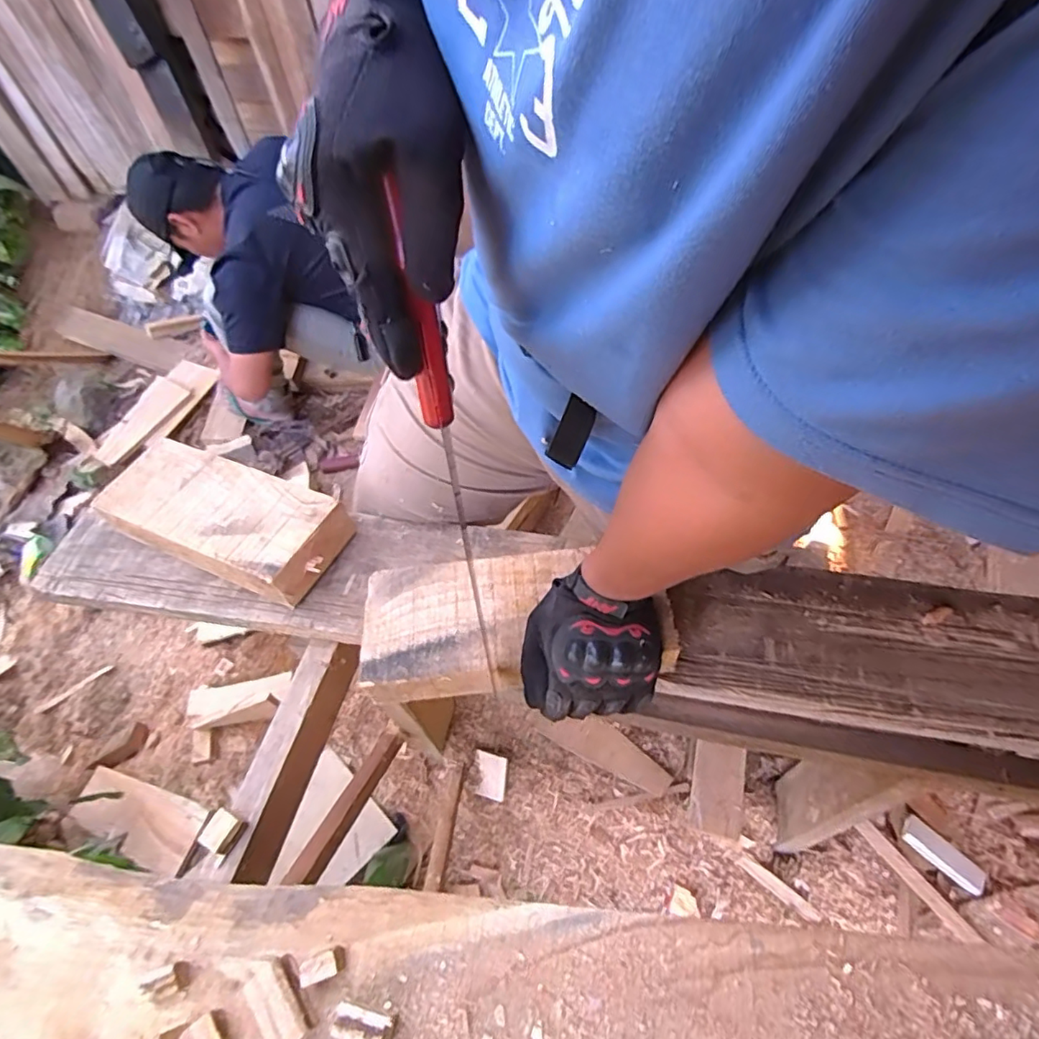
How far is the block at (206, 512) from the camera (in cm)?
67.6
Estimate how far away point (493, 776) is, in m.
1.163
